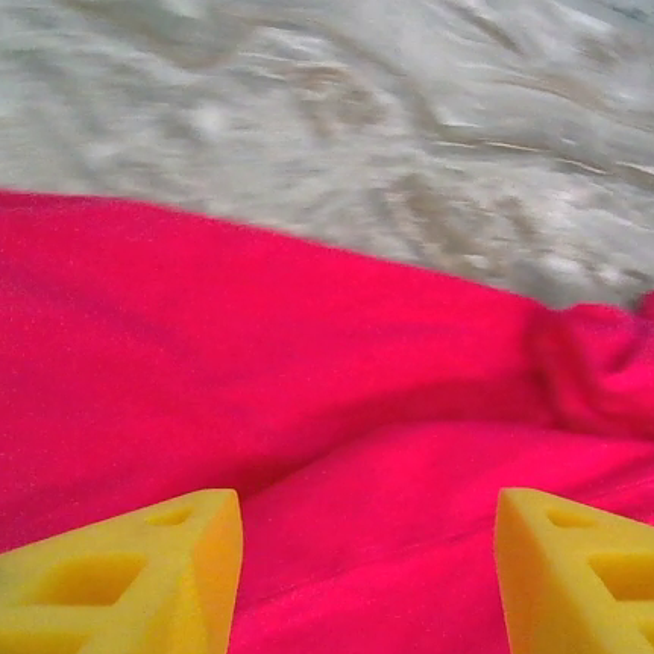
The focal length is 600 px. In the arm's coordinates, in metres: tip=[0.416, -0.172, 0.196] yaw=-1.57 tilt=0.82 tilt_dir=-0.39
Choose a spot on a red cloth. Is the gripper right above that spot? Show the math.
Red cloth: pixel (84, 361)
Where the gripper would land: (210, 496)
Offset right in the image ≈ -0.054 m
Offset up in the image ≈ 0.049 m
Image right, in the arm's axes = (cos(yaw), sin(yaw)) = (cos(-1.57), sin(-1.57)) = (0.001, -1.000)
Image up, in the arm's axes = (-sin(yaw), cos(yaw)) = (1.000, 0.001)
Move = offset right × image right + offset up × image up = -0.054 × (0.001, -1.000) + 0.049 × (1.000, 0.001) = (0.049, 0.054) m
New position = tip + move = (0.416, -0.172) + (0.049, 0.054) = (0.465, -0.118) m
Length of the move = √(0.049² + 0.054²) = 0.073 m
Lined up (within 0.02 m)? 0.073 ≥ 0.02, so no
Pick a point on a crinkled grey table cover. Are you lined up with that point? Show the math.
Crinkled grey table cover: pixel (374, 93)
Where the gripper would land: (210, 496)
Offset right in the image ≈ 0.073 m
Offset up in the image ≈ 0.214 m
Image right, in the arm's axes = (cos(yaw), sin(yaw)) = (cos(-1.57), sin(-1.57)) = (0.001, -1.000)
Image up, in the arm's axes = (-sin(yaw), cos(yaw)) = (1.000, 0.001)
Move = offset right × image right + offset up × image up = 0.073 × (0.001, -1.000) + 0.214 × (1.000, 0.001) = (0.214, -0.073) m
New position = tip + move = (0.416, -0.172) + (0.214, -0.073) = (0.630, -0.245) m
Length of the move = √(0.214² + (-0.073)²) = 0.226 m
Lined up (within 0.02 m)? 0.226 ≥ 0.02, so no
